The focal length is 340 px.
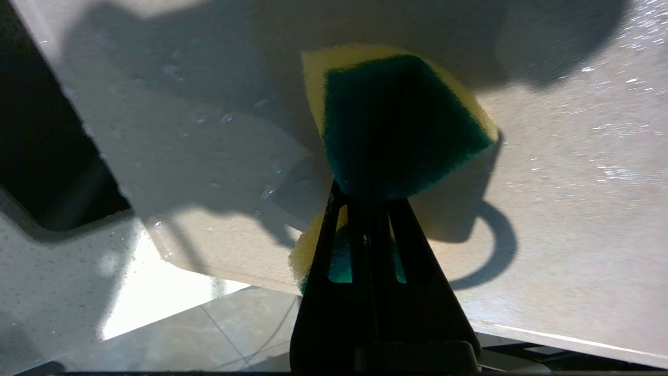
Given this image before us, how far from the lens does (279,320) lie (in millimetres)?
1531

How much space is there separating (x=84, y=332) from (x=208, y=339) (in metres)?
1.386

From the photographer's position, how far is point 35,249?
0.757ft

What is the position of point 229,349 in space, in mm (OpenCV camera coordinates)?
(-487, 720, 1557)

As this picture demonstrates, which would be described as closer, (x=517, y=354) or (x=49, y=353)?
(x=49, y=353)

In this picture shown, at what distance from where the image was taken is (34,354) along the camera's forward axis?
0.904 feet

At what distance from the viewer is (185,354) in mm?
1514

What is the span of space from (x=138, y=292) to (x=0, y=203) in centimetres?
10.7

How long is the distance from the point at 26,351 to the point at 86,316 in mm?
59

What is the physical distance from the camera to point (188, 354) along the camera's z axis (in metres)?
1.517

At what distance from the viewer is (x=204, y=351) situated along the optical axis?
1.529m

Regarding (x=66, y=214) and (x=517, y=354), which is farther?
(x=517, y=354)

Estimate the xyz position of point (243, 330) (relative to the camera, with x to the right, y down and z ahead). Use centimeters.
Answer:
(-40.8, 61.7, 151.9)

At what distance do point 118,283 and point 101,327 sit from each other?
1.96 inches

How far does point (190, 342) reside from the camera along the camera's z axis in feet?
4.892

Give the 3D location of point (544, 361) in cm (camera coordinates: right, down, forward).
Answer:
(25.6, 20.5, 41.1)

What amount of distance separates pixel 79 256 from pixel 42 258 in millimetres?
22

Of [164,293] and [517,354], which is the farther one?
[517,354]

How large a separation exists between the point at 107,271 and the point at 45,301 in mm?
52

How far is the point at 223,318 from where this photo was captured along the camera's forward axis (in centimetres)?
146.5

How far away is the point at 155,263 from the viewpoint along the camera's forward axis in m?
0.259
